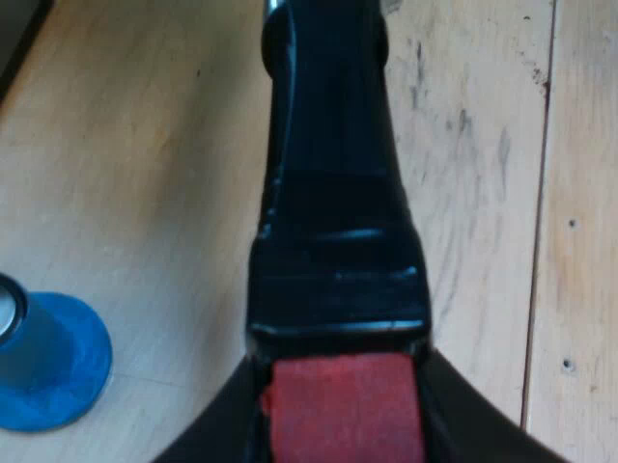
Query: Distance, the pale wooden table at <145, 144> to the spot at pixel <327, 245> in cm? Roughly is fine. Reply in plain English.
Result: The distance is about 20 cm.
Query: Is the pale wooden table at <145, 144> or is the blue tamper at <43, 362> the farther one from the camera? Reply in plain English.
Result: I'd go with the pale wooden table.
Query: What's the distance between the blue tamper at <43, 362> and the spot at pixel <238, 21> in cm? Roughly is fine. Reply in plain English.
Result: Around 20 cm.
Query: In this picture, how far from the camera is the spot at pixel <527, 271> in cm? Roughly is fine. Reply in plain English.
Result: Looks like 27 cm.
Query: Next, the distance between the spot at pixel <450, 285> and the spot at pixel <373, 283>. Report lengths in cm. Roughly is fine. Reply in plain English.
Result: Roughly 18 cm in a straight line.
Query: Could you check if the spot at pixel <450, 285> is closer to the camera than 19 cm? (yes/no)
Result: No
